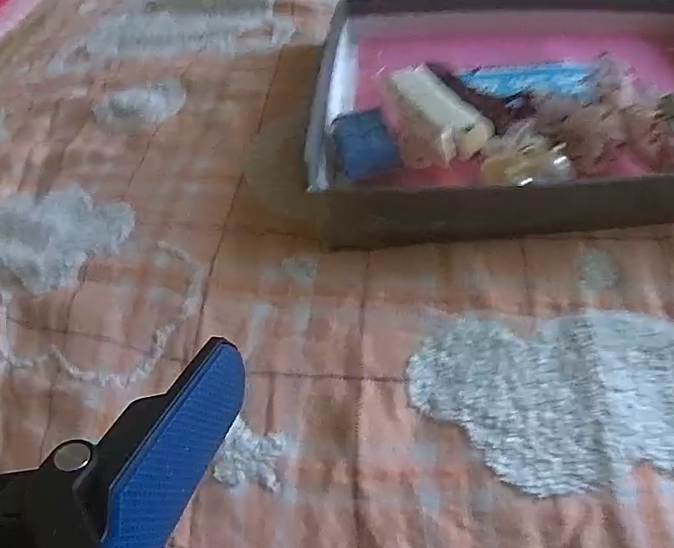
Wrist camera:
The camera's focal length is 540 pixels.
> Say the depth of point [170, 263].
277 mm
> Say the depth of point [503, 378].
219 mm
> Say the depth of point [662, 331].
217 mm
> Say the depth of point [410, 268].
257 mm
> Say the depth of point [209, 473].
212 mm
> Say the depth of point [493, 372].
221 mm
